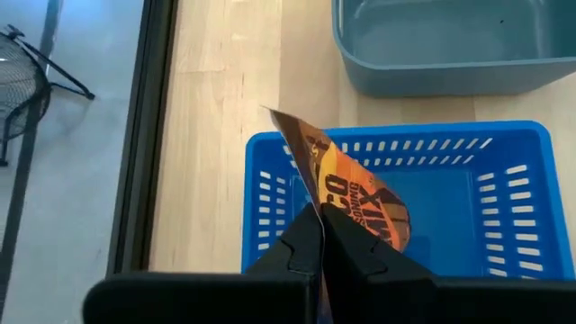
- Depth reading at the smooth tray at x=451, y=45? Reply in plain English.
- The z-distance from the camera to the smooth tray at x=451, y=45 is 21.2 cm.
- Work out how far the slotted tray at x=504, y=194 is from the camera's viewpoint. Reply in plain English.
- Along the camera's viewing axis, the slotted tray at x=504, y=194 is 16.2 cm out.
- How far is the smooth tray at x=451, y=45 located from the slotted tray at x=504, y=194? Reply in plain English.
- The vector from the smooth tray at x=451, y=45 to the slotted tray at x=504, y=194 has a length of 11.6 cm.
- Give me the direct distance from point x=85, y=202 to point x=263, y=25. Reply in plain English.
- The Euclidean distance from point x=85, y=202 to point x=263, y=25 measures 132.0 cm.
- Point x=448, y=178 or point x=301, y=125, which one's closer? Reply in plain English.
- Weighing point x=301, y=125 against point x=448, y=178 for camera distance, the nearer is point x=301, y=125.
- Which is at a greater distance from the camera, point x=85, y=202 or point x=522, y=54? Reply in plain English.
- Comparing point x=85, y=202 with point x=522, y=54, the object at greater depth is point x=85, y=202.
- Is it the case that point x=263, y=25 is closer to the camera than point x=285, y=204? Write 1 for yes and 0 for no.
- 0
